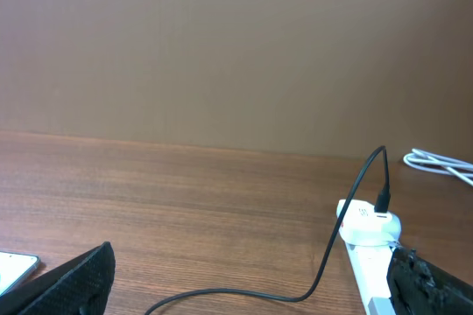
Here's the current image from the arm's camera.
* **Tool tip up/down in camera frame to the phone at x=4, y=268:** Down.
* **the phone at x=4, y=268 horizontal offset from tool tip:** Left by 267 mm.
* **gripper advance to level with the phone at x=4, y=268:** 152 mm.
